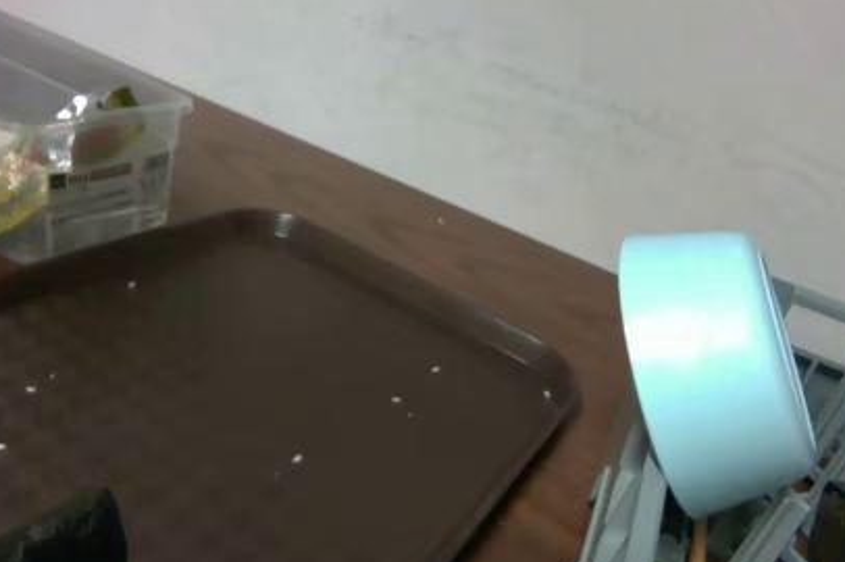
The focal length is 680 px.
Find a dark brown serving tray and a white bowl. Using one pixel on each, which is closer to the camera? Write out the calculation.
Dark brown serving tray: at (213, 369), depth ≈ 37.5 cm
White bowl: at (704, 323), depth ≈ 23.4 cm
Compare the depths: 23.4 < 37.5
Closer to the camera: white bowl
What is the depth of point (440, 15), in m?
0.62
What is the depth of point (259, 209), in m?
0.53
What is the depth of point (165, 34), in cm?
77.3
